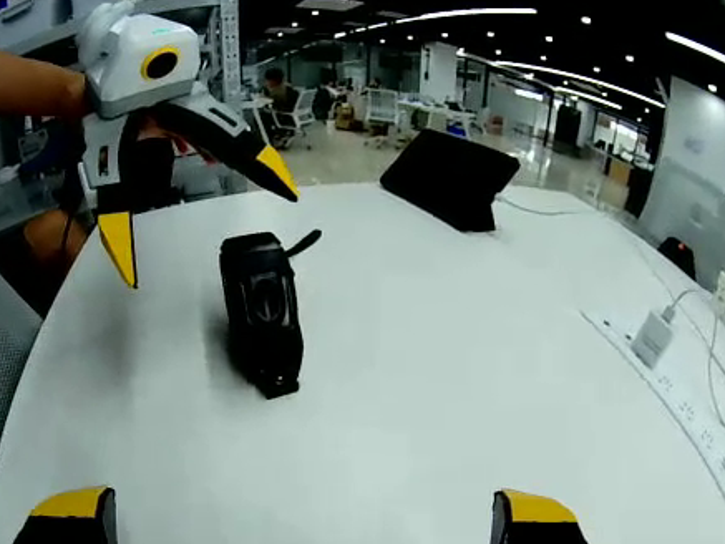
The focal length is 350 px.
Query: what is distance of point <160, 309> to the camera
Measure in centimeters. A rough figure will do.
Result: That's 29cm.
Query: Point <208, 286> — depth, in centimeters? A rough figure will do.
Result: 33cm, roughly.
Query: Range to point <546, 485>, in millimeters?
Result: Approximately 176mm.
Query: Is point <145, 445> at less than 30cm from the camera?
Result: yes
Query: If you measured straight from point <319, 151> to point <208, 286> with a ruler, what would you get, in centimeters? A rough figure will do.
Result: About 410cm.
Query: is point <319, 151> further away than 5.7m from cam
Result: no
